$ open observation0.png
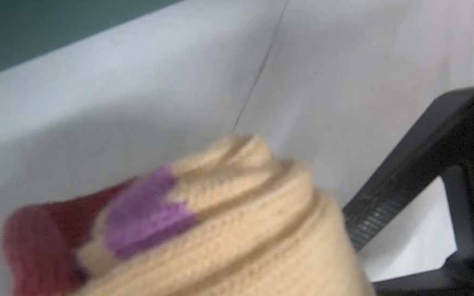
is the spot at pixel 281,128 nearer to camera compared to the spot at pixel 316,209 nope
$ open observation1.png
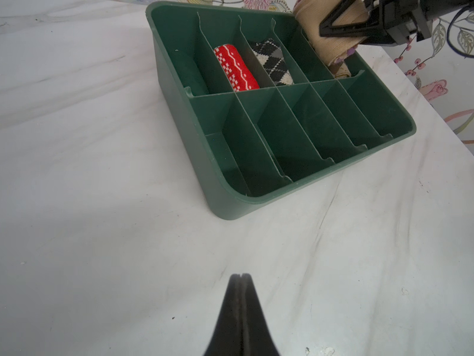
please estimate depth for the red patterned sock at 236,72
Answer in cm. 24.8
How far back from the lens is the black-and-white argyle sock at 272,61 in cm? 27.0
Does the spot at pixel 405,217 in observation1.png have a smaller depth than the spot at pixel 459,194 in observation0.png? nope
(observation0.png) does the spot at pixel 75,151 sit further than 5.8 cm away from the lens yep
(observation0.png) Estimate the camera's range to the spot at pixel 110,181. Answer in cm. 9.9
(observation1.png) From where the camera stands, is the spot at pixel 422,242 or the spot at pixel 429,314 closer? spot at pixel 429,314
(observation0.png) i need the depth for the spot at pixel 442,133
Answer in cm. 9.9
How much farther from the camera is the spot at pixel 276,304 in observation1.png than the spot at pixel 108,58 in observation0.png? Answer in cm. 9.0
